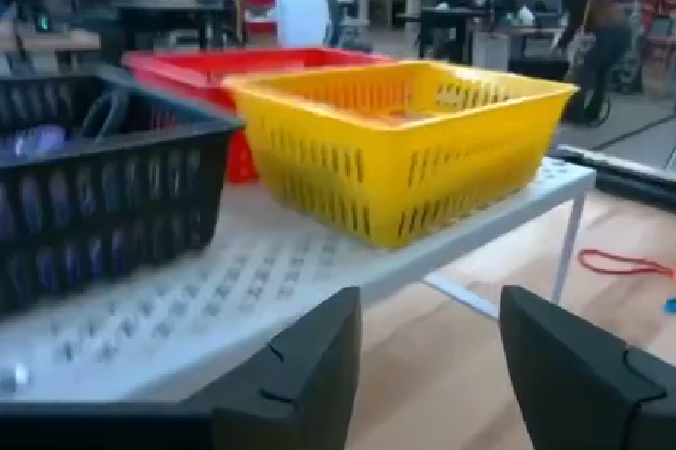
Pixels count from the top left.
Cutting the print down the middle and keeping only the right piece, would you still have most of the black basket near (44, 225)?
no
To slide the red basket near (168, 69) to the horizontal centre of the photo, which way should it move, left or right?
right
